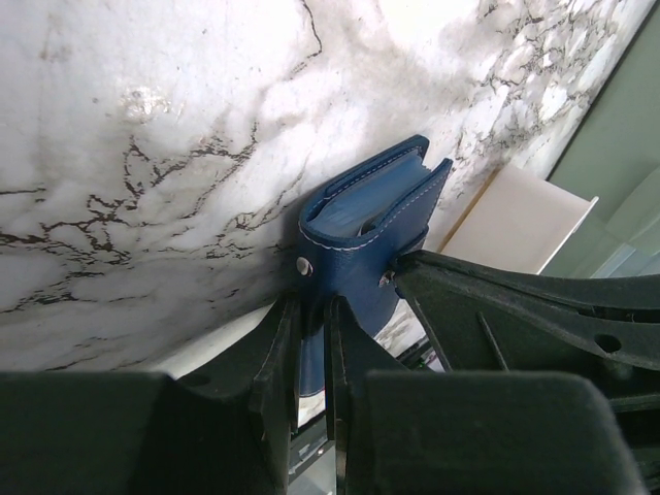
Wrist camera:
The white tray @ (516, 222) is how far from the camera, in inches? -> 10.4 inches.
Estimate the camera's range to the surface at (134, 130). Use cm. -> 7.2 centimetres.
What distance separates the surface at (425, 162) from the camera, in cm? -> 18.1 centimetres.
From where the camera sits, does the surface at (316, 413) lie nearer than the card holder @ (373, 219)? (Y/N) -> N.
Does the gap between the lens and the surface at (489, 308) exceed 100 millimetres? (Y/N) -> Y.
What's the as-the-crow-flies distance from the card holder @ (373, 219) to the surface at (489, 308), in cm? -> 6.7 centimetres.
